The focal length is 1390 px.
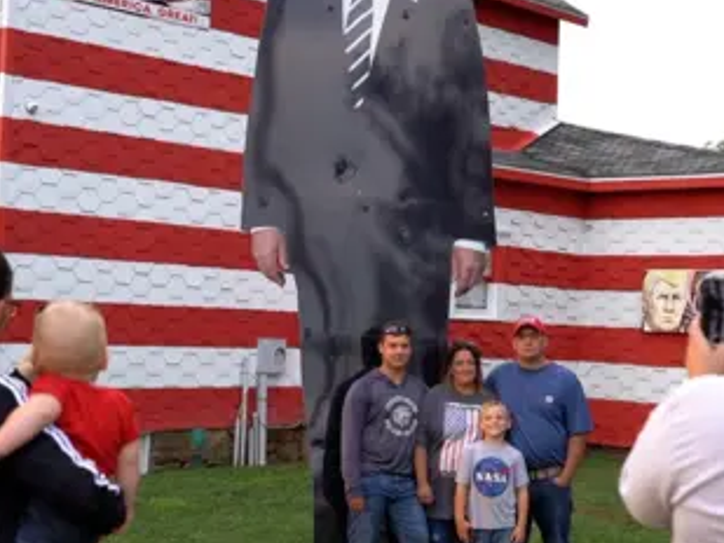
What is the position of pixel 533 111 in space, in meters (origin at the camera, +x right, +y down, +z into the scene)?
(2.65, -2.48, 21.43)

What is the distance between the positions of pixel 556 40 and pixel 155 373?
919 cm

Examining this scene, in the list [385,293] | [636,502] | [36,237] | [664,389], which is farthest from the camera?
[664,389]

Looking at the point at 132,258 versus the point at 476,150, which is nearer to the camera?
the point at 476,150

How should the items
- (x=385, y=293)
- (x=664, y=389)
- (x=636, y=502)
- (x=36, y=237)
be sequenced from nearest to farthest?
(x=636, y=502) → (x=385, y=293) → (x=36, y=237) → (x=664, y=389)

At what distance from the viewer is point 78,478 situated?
343 centimetres

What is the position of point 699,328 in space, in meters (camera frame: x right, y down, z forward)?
(0.68, 0.12, 2.79)

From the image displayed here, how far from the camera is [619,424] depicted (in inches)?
778

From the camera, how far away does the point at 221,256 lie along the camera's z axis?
16.9 meters

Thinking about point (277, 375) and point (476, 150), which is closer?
point (476, 150)

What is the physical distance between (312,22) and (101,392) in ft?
16.1

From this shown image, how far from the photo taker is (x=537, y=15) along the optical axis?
841 inches

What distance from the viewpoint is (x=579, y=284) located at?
20.1 meters

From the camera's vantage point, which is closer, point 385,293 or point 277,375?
point 385,293

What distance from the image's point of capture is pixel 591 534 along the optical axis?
39.5 feet

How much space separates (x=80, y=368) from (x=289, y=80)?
485 cm

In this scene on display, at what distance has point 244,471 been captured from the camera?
52.6 feet

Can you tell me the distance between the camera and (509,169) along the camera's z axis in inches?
740

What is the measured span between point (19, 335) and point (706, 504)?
13462 mm

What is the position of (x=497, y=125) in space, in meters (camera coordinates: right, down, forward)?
(2.04, -2.19, 20.76)

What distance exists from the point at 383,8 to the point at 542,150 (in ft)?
42.3

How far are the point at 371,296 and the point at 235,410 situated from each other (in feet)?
30.1

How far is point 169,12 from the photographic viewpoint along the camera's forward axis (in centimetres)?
1647
